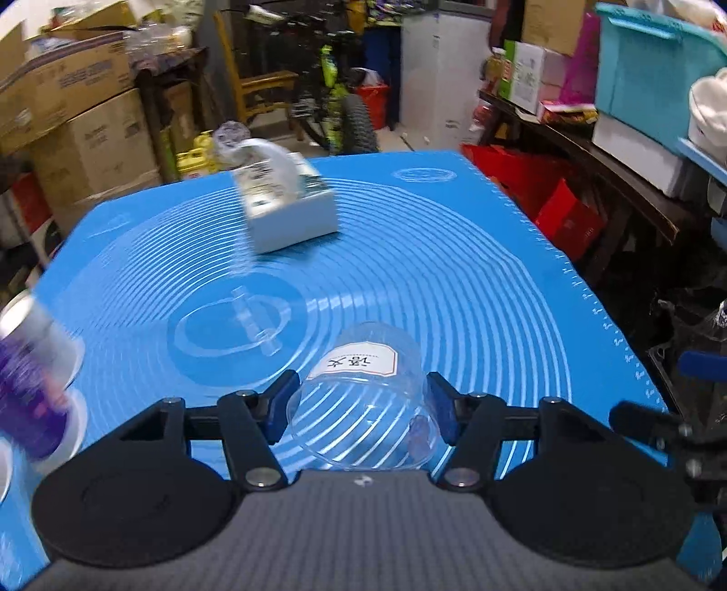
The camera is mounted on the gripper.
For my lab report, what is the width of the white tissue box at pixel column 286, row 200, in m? approx. 0.088 m
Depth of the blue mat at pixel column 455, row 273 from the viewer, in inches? approx. 12.2 in
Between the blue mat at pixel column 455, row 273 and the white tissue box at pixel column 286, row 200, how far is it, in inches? approx. 6.9 in
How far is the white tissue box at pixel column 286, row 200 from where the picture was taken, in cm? approx. 31.4 cm
